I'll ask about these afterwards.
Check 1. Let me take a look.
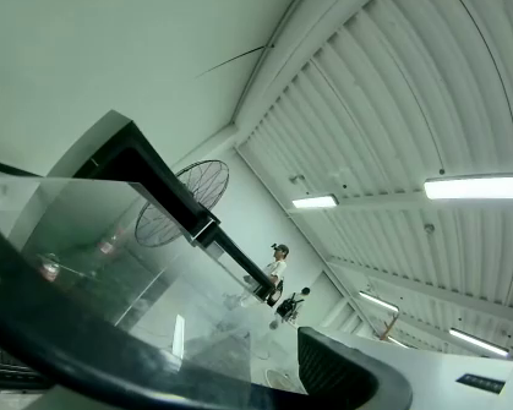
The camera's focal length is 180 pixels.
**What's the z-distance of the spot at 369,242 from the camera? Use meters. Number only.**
2.90

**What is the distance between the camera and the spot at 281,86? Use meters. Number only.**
2.12

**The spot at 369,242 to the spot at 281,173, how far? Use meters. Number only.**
2.16

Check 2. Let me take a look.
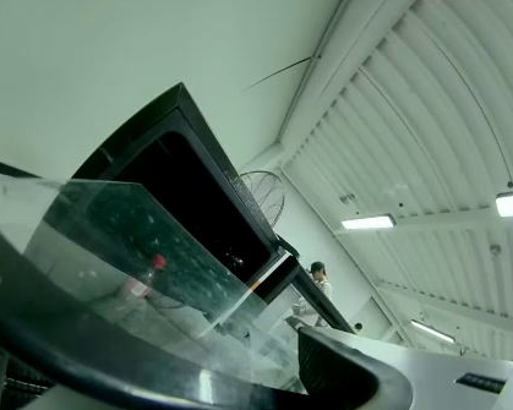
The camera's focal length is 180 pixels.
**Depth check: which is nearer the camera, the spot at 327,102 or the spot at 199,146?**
spot at 199,146

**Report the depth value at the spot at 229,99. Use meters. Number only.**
1.32

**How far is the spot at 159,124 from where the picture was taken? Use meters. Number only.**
0.19

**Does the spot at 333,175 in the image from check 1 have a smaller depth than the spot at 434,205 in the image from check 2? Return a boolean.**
False

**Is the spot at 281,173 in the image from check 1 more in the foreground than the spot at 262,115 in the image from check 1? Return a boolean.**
False

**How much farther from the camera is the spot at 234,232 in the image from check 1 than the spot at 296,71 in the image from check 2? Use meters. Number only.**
2.36

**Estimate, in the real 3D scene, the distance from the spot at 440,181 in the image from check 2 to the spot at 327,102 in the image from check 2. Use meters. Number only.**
1.51

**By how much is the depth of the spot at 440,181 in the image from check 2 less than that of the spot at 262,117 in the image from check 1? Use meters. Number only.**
1.55

